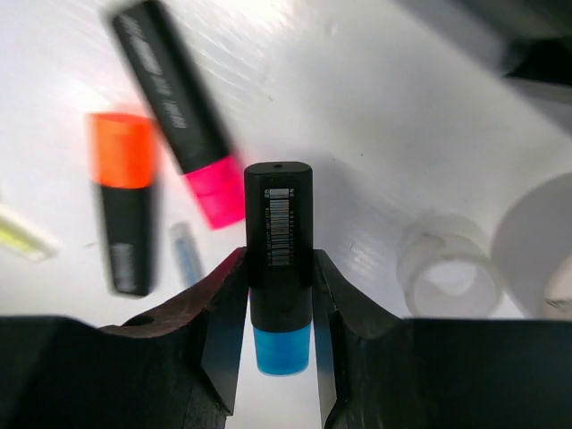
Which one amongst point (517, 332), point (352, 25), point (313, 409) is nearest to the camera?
point (517, 332)

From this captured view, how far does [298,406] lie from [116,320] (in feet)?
0.464

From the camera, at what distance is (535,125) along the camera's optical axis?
162mm

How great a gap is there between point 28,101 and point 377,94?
169 millimetres

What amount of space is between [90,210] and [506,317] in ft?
0.823

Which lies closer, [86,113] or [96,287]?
[86,113]

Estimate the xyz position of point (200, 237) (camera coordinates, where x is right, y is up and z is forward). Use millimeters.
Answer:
(-52, -14, 197)

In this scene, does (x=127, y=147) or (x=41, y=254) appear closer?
(x=127, y=147)

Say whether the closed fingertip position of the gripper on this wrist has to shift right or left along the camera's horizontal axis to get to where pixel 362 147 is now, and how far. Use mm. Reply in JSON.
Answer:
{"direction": "right", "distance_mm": 39}

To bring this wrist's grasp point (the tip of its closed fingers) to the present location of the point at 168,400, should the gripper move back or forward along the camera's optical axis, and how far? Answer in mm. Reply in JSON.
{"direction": "back", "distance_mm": 92}

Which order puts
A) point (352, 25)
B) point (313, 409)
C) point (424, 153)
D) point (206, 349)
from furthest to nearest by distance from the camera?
point (313, 409) > point (424, 153) > point (352, 25) > point (206, 349)

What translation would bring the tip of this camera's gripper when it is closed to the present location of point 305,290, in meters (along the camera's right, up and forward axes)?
(0.010, -0.013, -0.003)

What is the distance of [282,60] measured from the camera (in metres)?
0.156

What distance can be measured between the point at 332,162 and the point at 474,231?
0.281ft

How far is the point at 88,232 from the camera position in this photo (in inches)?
7.88

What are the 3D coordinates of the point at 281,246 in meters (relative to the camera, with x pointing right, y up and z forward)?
(-0.005, -0.013, 0.137)

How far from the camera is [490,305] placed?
8.12 inches

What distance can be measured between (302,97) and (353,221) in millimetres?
69

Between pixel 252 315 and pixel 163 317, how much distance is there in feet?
0.266

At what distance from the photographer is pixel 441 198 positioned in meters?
0.180

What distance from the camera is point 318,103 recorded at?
0.163 meters

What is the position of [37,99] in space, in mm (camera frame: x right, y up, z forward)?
(-125, 55, 169)

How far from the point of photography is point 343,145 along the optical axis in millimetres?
171

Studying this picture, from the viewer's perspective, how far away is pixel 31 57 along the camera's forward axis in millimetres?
161

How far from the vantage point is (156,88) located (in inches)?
5.89

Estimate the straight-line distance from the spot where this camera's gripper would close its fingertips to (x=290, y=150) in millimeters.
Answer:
55

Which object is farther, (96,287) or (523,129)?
(96,287)
